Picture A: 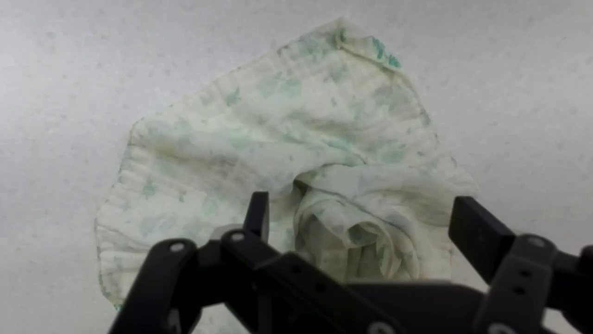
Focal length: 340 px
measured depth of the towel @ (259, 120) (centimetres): 20.1
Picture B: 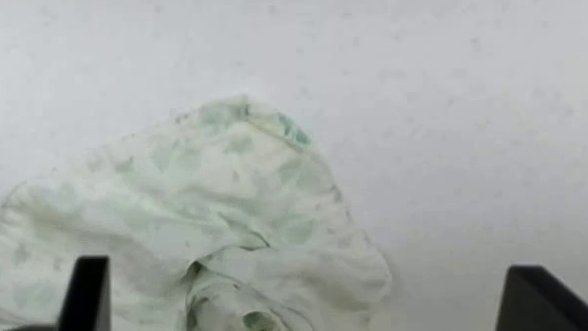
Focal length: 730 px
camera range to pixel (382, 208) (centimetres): 41.1
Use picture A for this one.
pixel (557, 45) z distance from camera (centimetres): 19.0
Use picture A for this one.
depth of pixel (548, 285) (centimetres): 8.8
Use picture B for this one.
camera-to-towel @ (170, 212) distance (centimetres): 39.3
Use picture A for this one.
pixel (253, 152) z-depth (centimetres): 19.9
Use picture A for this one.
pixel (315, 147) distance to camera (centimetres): 19.7
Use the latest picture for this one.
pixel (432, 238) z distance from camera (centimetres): 42.2
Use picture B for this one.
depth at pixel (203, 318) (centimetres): 40.9
